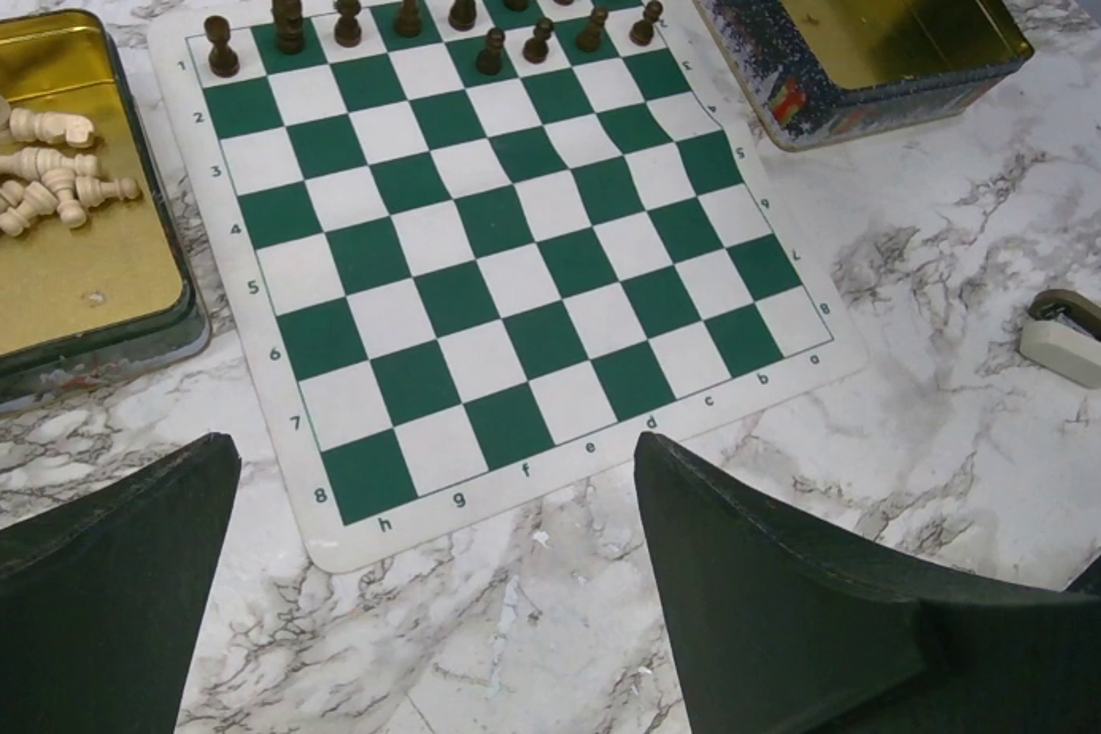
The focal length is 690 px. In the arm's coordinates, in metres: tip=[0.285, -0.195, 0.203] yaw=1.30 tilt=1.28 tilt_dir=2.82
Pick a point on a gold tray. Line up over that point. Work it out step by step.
Gold tray: pixel (56, 282)
Spot straight below the gripper: (383, 557)
Error right in the image ≈ -0.166 m
Error up in the image ≈ 0.127 m
Image right, in the arm's axes = (cos(yaw), sin(yaw)) = (cos(1.30), sin(1.30)) = (0.267, 0.964)
Image up, in the arm's axes = (-sin(yaw), cos(yaw)) = (-0.964, 0.267)
Move = error right × image right + error up × image up = -0.166 × (0.267, 0.964) + 0.127 × (-0.964, 0.267) = (-0.167, -0.126) m
New position = tip + move = (0.285, -0.195) + (-0.167, -0.126) = (0.118, -0.321) m
Length of the move = √((-0.167)² + (-0.126)²) = 0.209 m
Already lined up (within 0.02 m)? 0.209 ≥ 0.02, so no
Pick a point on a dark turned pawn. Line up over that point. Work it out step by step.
Dark turned pawn: pixel (345, 27)
Spot straight below the gripper: (383, 557)
Error right in the image ≈ -0.036 m
Error up in the image ≈ 0.301 m
Image right, in the arm's axes = (cos(yaw), sin(yaw)) = (cos(1.30), sin(1.30)) = (0.267, 0.964)
Image up, in the arm's axes = (-sin(yaw), cos(yaw)) = (-0.964, 0.267)
Move = error right × image right + error up × image up = -0.036 × (0.267, 0.964) + 0.301 × (-0.964, 0.267) = (-0.300, 0.046) m
New position = tip + move = (0.285, -0.195) + (-0.300, 0.046) = (-0.015, -0.149) m
Length of the move = √((-0.300)² + 0.046²) = 0.304 m
Already lined up (within 0.02 m)? 0.304 ≥ 0.02, so no
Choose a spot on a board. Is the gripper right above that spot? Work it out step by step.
Board: pixel (523, 285)
Spot straight below the gripper: (383, 557)
Error right in the image ≈ 0.070 m
Error up in the image ≈ 0.145 m
Image right, in the arm's axes = (cos(yaw), sin(yaw)) = (cos(1.30), sin(1.30)) = (0.267, 0.964)
Image up, in the arm's axes = (-sin(yaw), cos(yaw)) = (-0.964, 0.267)
Move = error right × image right + error up × image up = 0.070 × (0.267, 0.964) + 0.145 × (-0.964, 0.267) = (-0.121, 0.106) m
New position = tip + move = (0.285, -0.195) + (-0.121, 0.106) = (0.164, -0.089) m
Length of the move = √((-0.121)² + 0.106²) = 0.161 m
Lined up (within 0.02 m)? 0.161 ≥ 0.02, so no
